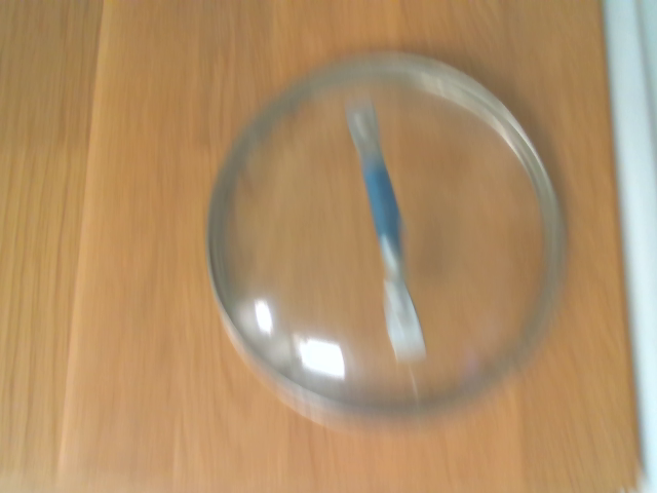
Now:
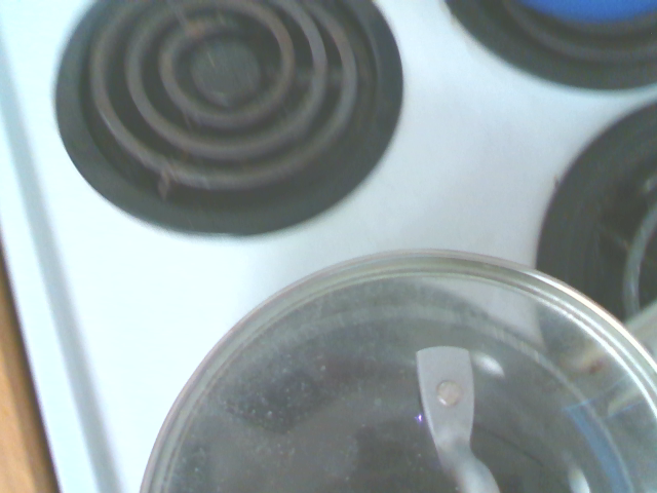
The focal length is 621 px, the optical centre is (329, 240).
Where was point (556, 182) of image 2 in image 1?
out of view
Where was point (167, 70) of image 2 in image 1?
out of view
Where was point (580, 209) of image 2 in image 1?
out of view
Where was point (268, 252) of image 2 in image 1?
out of view
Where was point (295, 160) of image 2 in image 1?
out of view
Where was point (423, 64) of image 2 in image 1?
out of view
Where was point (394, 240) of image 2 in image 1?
out of view
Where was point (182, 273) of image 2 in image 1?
out of view
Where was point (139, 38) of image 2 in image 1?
out of view
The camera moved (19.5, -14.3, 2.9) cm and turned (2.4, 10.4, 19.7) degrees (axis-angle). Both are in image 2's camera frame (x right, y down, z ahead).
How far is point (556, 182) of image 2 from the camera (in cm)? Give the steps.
Match in image 1: out of view, so can't triangulate
Depth ~ 34.0 cm
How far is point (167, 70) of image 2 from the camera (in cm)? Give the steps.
Match in image 1: out of view, so can't triangulate
Depth ~ 33.2 cm
